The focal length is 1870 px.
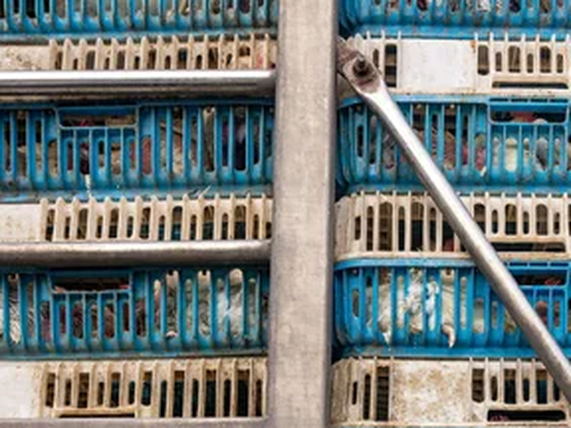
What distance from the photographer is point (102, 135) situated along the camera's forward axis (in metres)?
3.81

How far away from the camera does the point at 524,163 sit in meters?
3.73

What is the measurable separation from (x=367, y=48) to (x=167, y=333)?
27.7 inches

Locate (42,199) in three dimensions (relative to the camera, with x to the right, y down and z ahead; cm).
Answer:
(-49, -3, 379)

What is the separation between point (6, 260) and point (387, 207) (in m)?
0.76

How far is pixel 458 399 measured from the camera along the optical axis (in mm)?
3616

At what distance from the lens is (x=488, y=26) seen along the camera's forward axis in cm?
382

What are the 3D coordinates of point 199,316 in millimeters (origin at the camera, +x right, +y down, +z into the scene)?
(-170, 202, 3697)

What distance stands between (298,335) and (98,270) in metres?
0.46

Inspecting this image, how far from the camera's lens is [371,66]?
3711 mm

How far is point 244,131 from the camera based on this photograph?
3790 mm

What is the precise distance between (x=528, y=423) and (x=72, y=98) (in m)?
1.12

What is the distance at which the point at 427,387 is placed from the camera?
3632 millimetres

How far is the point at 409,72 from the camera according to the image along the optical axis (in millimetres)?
3785

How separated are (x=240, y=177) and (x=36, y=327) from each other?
0.51m

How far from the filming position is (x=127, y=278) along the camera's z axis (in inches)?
147

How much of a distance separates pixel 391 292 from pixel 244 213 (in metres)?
0.34

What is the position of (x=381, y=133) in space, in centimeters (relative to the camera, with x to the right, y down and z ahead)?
(19, -16, 376)
